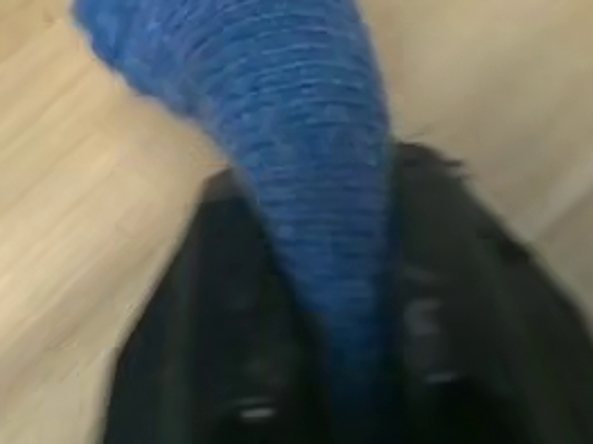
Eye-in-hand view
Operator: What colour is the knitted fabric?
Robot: The knitted fabric is blue.
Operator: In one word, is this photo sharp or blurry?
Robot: Blurry
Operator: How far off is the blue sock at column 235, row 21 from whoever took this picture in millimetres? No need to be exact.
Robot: 84 millimeters.
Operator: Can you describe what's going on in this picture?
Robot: A piece of ribbed, knitted fabric, possibly a sock, runs down the middle of the view between two dark gripper fingers. Behind it is a pale surface that looks like wood. The whole view is a close-up, with the fingers reaching in from the bottom edge.
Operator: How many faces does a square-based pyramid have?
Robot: A square-based pyramid has five faces: one square and four triangles.
